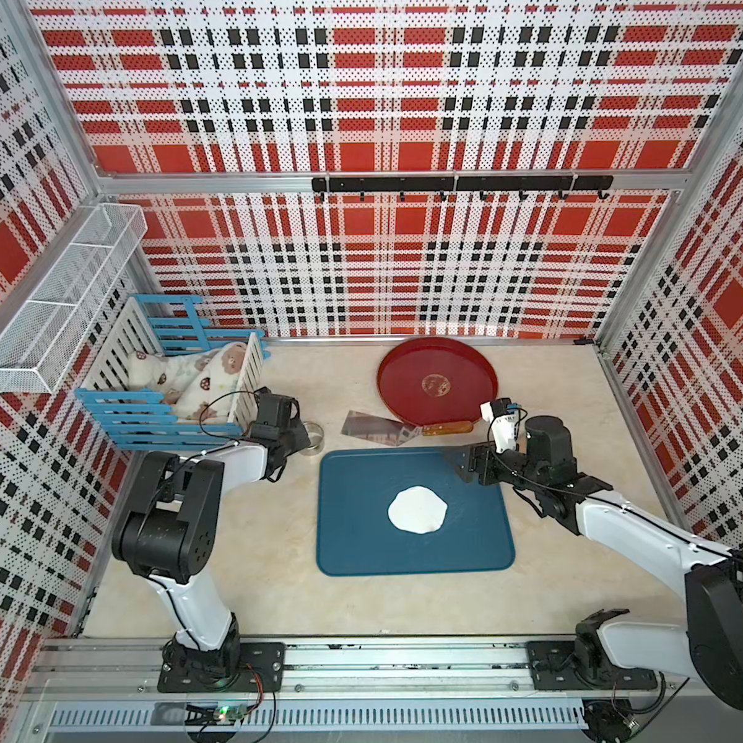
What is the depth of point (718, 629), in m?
0.42
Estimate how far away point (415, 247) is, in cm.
107.8
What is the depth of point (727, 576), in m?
0.46
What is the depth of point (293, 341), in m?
1.32
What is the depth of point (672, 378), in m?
1.01
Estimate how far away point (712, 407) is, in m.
0.89
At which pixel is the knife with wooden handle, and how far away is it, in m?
(395, 433), 1.053 m
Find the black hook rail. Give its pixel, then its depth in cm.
(560, 184), 90.5 cm
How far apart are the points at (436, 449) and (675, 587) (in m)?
0.55
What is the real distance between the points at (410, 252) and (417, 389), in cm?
33.0
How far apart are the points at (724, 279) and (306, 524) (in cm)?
93.1
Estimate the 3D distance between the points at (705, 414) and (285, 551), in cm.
87.9
